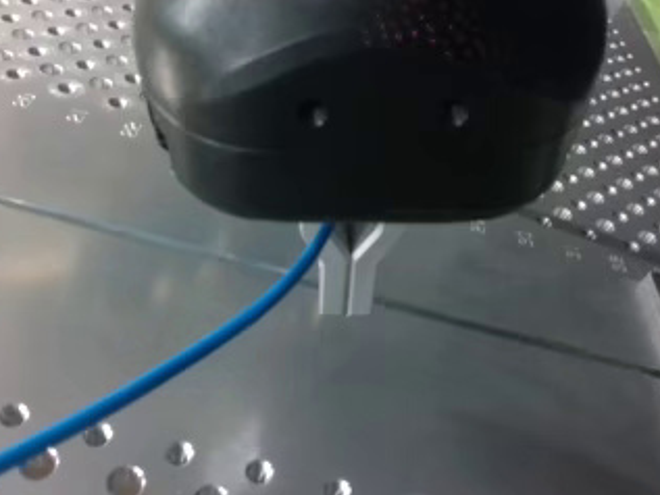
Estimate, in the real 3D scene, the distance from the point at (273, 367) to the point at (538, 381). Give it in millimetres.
~86 millimetres

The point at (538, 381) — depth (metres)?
Close to 0.203 metres.

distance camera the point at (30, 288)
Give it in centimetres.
Depth: 17.4 centimetres.

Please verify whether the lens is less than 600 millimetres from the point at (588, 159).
yes

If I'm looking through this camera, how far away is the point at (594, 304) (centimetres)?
Depth: 24.0 centimetres.

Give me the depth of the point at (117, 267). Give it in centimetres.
18.8 centimetres or so.

